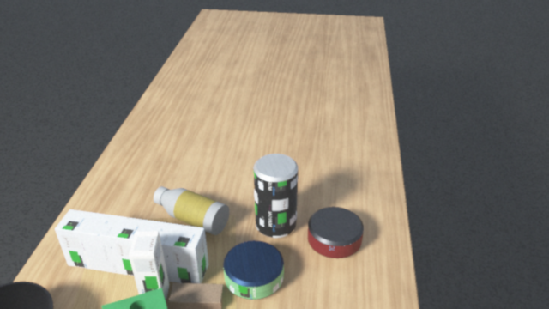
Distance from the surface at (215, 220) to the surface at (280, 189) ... 4.7 in
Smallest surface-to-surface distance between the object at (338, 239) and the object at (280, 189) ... 0.9 in
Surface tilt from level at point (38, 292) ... 76°
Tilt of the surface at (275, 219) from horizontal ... 90°
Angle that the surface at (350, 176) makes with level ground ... 0°
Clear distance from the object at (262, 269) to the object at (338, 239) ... 2.3 in
